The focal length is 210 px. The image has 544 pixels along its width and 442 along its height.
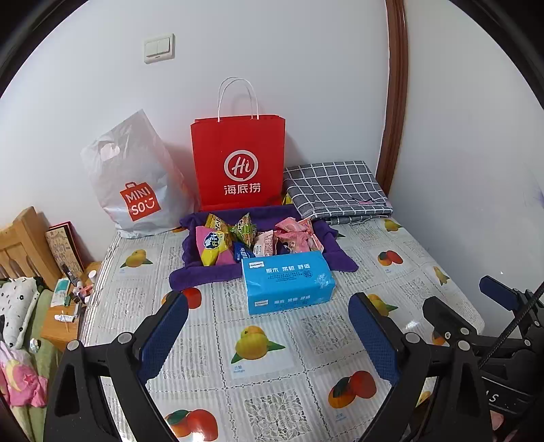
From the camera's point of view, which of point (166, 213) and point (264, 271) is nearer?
point (264, 271)

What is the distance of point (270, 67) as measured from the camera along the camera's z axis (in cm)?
45.9

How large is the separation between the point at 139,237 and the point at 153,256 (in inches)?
4.27

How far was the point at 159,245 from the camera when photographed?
0.48 m

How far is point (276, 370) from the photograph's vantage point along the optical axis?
268 millimetres

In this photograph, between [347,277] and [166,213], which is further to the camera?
[166,213]

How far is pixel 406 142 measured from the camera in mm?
606

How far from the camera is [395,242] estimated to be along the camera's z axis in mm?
520

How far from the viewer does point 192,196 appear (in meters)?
0.55

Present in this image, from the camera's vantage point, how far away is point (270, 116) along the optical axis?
531 mm

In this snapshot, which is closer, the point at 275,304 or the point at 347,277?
the point at 275,304

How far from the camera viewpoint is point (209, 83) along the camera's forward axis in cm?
45.2

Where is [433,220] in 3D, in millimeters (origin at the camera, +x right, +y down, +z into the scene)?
(581, -56, 569)

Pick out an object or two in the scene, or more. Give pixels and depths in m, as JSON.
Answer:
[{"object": "table", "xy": [265, 408], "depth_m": 0.221}, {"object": "red paper bag", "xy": [238, 163], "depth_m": 0.491}, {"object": "snack packets", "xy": [265, 244], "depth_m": 0.445}, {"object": "grey plastic bag", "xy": [136, 180], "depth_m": 0.401}, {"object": "purple cloth", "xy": [211, 274], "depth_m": 0.393}, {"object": "folded checked cloth", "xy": [335, 189], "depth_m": 0.628}]

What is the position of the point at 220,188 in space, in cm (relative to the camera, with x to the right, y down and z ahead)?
(-12.5, -12.3, 52.4)

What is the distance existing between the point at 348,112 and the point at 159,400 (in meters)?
0.89

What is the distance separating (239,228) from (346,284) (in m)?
0.26

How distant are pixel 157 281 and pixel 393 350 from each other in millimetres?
441
